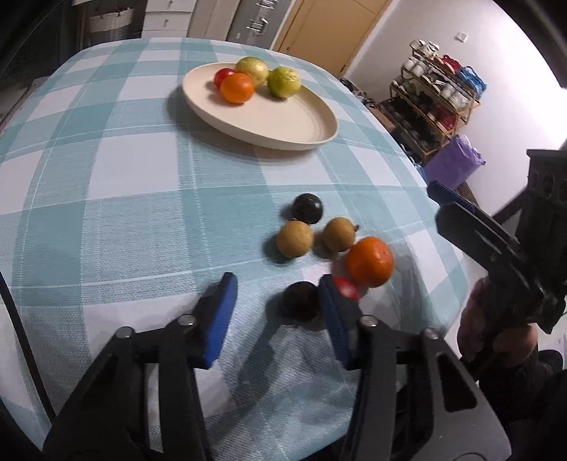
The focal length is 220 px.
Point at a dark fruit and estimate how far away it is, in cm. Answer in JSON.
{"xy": [308, 207], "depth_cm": 16.4}
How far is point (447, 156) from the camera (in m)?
1.099
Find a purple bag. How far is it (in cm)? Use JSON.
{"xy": [457, 160], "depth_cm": 103.1}
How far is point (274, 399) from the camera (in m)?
0.099
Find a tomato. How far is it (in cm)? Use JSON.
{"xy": [227, 71], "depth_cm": 22.1}
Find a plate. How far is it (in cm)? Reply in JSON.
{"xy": [300, 122], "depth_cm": 26.1}
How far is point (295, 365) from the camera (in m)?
0.116
